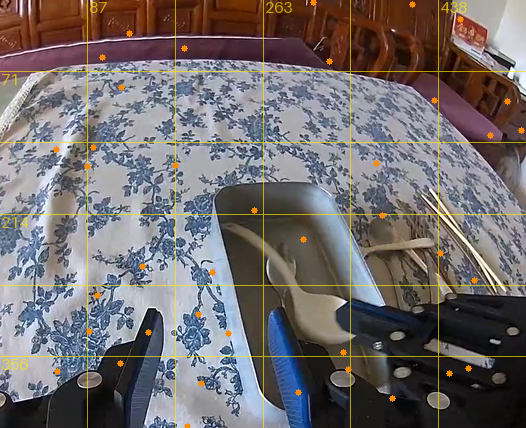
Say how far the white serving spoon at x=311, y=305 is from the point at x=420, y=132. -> 53.6 cm.
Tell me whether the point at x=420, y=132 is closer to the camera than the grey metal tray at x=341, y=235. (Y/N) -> N.
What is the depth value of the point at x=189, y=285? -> 29.0 cm.
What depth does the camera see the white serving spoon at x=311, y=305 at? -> 27.9 cm.
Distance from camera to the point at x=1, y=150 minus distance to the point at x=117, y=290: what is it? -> 9.7 cm.
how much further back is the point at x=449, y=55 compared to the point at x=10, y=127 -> 102.2 cm.
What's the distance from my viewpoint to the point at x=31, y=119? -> 42.4 cm.
